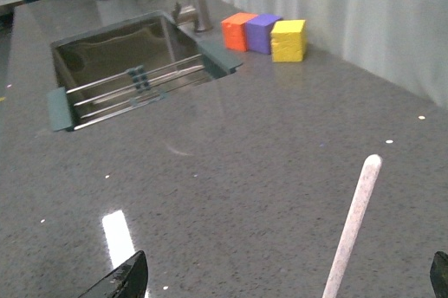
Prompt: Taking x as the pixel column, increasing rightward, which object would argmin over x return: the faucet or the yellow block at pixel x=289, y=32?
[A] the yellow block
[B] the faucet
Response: [B]

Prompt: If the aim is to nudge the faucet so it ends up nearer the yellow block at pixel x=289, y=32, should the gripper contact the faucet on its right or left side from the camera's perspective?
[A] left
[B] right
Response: [A]

